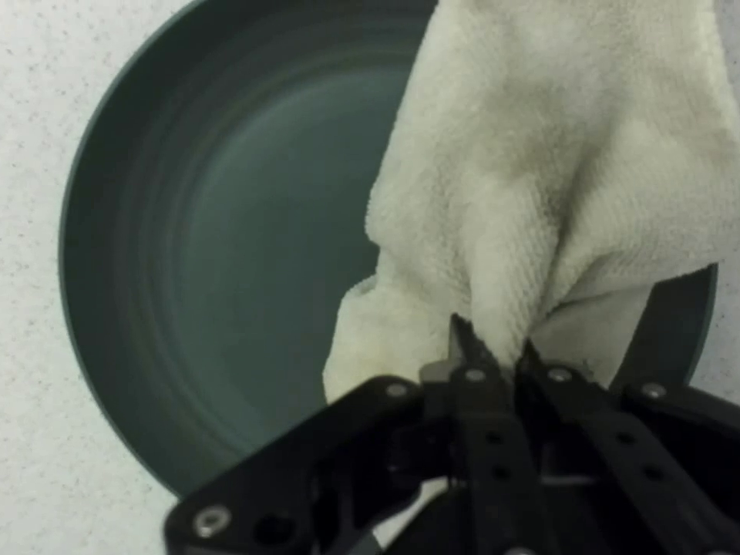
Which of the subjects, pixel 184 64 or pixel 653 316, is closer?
pixel 184 64

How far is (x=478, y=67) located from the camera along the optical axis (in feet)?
0.50

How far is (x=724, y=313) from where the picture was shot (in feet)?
0.83

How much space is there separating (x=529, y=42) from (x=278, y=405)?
19.1cm

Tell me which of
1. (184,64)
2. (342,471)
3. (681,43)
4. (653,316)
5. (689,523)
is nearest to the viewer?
(689,523)

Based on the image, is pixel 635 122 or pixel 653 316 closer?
pixel 635 122

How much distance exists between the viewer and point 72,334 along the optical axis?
0.742 ft

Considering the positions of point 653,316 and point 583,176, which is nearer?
point 583,176

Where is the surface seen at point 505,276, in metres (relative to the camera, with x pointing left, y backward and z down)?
(-0.035, -0.144, 0.000)

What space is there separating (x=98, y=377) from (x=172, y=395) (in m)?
0.03

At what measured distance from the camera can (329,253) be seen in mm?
248

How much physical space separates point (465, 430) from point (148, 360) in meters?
0.19

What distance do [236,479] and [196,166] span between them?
0.557 ft

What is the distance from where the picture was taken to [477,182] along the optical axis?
0.511 feet

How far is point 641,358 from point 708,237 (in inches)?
3.72

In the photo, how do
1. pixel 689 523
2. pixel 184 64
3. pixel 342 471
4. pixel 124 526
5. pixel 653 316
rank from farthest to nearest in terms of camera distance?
pixel 124 526, pixel 653 316, pixel 184 64, pixel 342 471, pixel 689 523

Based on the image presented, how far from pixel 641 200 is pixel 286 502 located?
118 mm

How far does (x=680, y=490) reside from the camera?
8.4 centimetres

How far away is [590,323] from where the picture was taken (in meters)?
0.17

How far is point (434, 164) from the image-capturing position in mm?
159

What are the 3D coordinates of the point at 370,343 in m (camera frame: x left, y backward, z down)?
(0.000, -0.184, 0.022)

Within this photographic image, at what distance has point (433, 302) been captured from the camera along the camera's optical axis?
17.3 centimetres

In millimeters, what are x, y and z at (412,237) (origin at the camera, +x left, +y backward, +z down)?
(-13, -166, -12)
